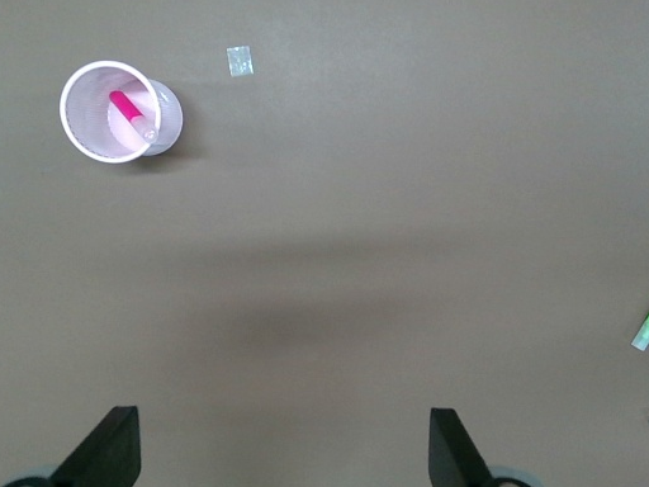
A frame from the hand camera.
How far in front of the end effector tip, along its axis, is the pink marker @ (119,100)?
Ignoring sideways offset, the pink marker @ (119,100) is ahead of the fingertips along the approach axis by 0.361 m.

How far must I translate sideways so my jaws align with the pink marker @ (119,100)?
The sideways correction needed to align the end effector with the pink marker @ (119,100) is 0.196 m to the left.

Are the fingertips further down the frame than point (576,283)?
Yes.

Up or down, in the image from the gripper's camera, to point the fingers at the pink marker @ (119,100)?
In my own camera frame, to point at the pink marker @ (119,100) I have to go up.

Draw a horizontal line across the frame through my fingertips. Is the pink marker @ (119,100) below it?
No.

